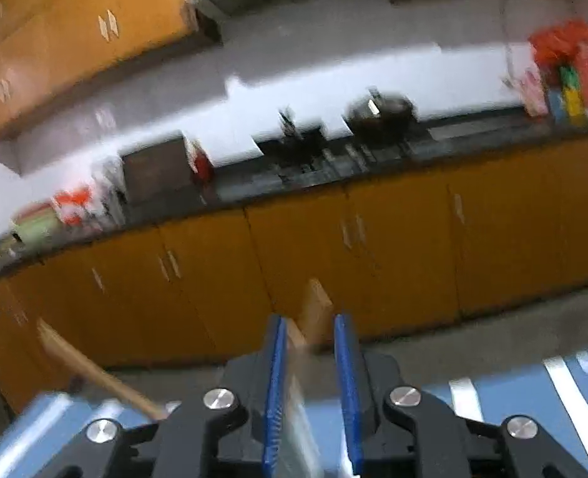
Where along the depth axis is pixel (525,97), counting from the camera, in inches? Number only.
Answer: 62.4
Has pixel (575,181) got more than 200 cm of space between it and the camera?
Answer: Nope.
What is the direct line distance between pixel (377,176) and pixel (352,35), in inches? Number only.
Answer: 33.4
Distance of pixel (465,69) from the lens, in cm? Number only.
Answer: 165.1
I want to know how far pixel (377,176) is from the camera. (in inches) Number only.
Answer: 52.3
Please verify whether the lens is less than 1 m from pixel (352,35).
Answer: Nope.
